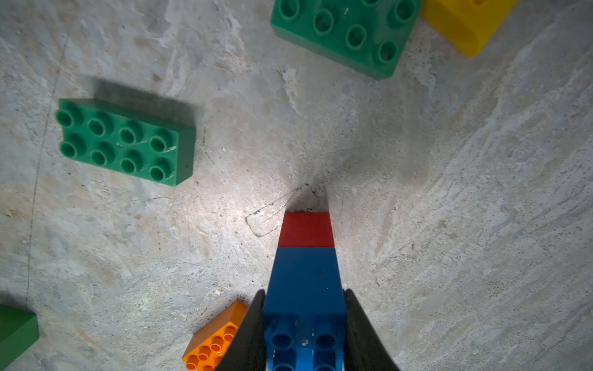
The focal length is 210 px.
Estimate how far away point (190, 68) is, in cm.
11.9
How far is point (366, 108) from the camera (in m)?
0.124
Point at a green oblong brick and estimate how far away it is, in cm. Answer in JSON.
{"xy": [127, 141], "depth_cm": 11.2}
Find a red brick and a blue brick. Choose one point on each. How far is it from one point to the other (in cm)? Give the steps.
Red brick: at (306, 229), depth ≈ 12.7 cm
Blue brick: at (304, 273), depth ≈ 9.5 cm
Offset in the image plane ≈ 1.2 cm
Depth offset = 12.7 - 9.5 = 3.2 cm
Distance = √(offset in the image plane² + depth offset²) = √(1.2² + 3.2²) = 3.4 cm
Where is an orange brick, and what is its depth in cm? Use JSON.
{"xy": [213, 337], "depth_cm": 16.6}
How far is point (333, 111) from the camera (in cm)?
12.5
